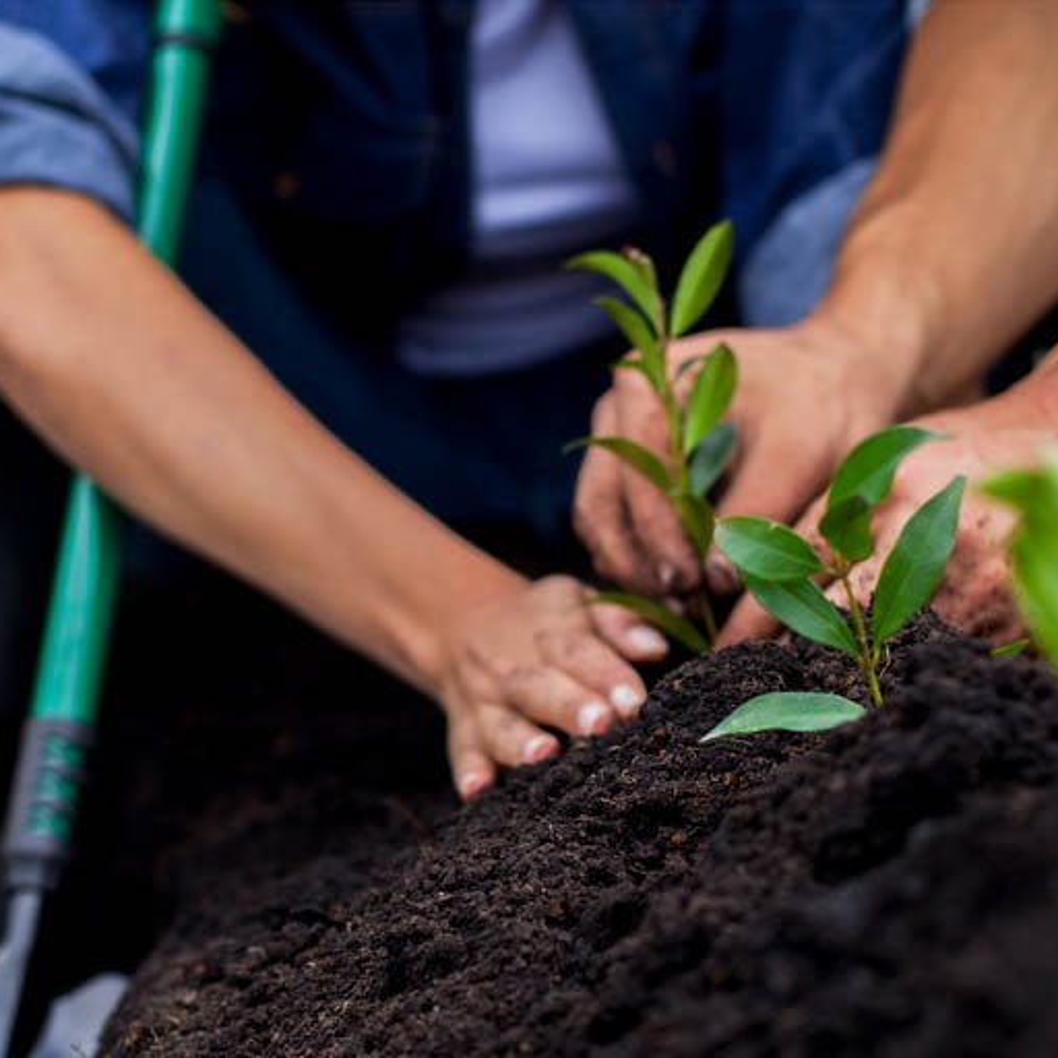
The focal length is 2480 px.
Find the distance between the seedling at <687, 416> and the camera. Use metres. Digits only.
Answer:
1.02
What's the camera's distance to the spot at pixel <755, 253>? Use metres. Digits only.
Answer:
1.36
i need the depth for the spot at pixel <65, 728>
Use metres. Digits only.
Answer:
1.26
Tell me how far into the scene the spot at pixel <505, 257> sits, measured from the camera. Use metres. Digits only.
Answer:
1.49
Can you tell how far the spot at pixel <424, 226> is from the camera? Use metres. Digits only.
Answer:
1.44
dist the spot at pixel <424, 226> to the seedling at <687, 416>? Use metres. Digits only.
Answer:
0.45
What is the direct line distance between the spot at pixel <755, 253> and the spot at pixel <65, 728>? Use metres. Digits only.
Answer:
0.45
